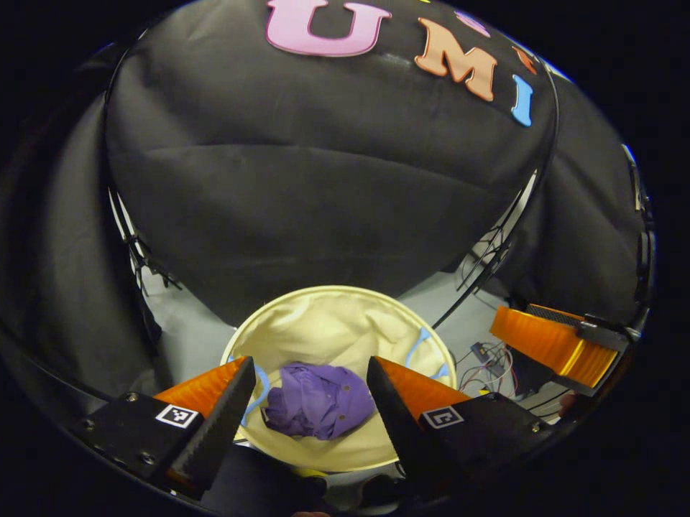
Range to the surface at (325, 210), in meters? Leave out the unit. 0.547
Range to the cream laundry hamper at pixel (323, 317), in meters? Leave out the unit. 0.398
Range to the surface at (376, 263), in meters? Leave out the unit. 0.744
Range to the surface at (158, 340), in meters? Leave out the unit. 0.583
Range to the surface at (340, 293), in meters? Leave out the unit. 0.392
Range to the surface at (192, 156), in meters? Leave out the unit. 0.338
